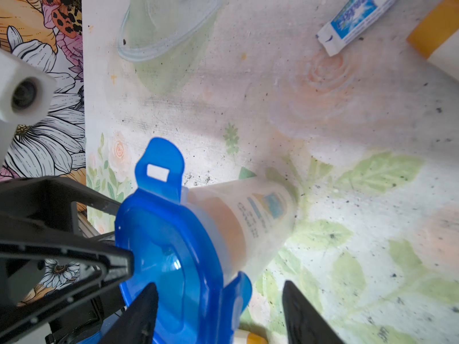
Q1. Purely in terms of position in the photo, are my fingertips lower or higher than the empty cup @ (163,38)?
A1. In the photo, the fingertips appear lower than the empty cup @ (163,38).

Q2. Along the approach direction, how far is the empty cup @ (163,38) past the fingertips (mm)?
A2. That'd be 278 millimeters.

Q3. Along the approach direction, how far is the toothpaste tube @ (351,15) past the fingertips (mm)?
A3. That'd be 123 millimeters.

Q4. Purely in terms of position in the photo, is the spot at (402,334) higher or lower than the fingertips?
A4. In the photo, the spot at (402,334) appears lower than the fingertips.

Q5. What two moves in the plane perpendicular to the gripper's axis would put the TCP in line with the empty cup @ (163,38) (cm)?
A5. Move 8.5 centimeters left and 13.5 centimeters up.

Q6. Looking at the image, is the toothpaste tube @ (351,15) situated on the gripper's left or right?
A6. Right.

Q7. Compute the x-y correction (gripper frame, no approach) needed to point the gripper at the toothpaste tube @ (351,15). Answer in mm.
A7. It's 100 millimeters right and 127 millimeters up.

